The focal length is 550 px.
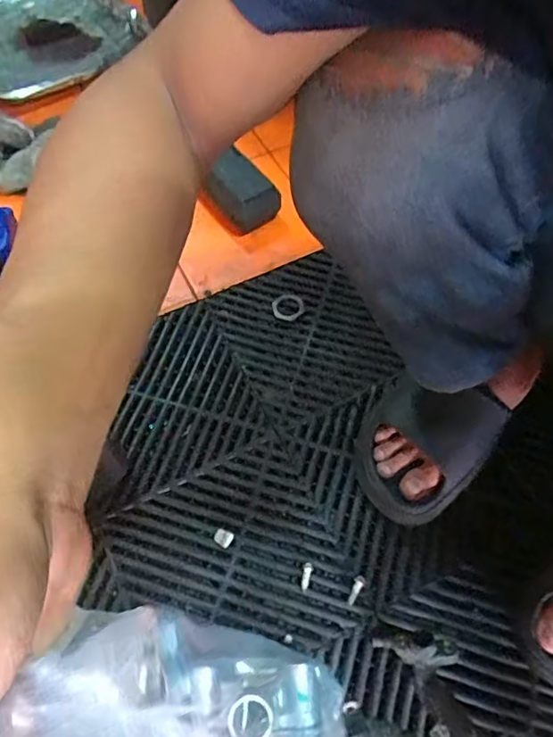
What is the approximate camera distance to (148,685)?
0.245 m

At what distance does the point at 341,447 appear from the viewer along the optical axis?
0.595m

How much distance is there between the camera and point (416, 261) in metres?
0.286

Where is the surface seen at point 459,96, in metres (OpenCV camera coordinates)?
(0.070, -0.103, 0.210)

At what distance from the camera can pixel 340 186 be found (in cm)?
24.6

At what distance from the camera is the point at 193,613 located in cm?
51.9

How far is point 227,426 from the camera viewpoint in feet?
1.987

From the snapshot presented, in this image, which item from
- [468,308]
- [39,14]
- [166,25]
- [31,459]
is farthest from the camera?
[39,14]

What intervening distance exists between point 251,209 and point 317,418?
0.289 metres

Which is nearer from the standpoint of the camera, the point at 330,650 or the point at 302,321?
the point at 330,650

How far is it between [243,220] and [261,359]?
0.632 ft

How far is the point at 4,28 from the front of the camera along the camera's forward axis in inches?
38.85

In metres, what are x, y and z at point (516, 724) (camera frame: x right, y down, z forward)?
(0.206, 0.305, 0.473)

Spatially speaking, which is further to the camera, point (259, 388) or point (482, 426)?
point (259, 388)

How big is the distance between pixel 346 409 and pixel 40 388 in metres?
0.463

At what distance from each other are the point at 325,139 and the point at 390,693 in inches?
17.93

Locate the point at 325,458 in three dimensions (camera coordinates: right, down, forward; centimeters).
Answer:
(5.2, 9.5, 58.9)

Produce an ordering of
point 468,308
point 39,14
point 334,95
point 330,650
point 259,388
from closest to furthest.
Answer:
point 334,95, point 468,308, point 330,650, point 259,388, point 39,14

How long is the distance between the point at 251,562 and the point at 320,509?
8.6 cm

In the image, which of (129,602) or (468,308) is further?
(129,602)

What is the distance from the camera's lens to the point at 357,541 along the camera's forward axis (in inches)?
21.57

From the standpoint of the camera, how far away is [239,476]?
58.2 centimetres

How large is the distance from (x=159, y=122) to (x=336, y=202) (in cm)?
9.6
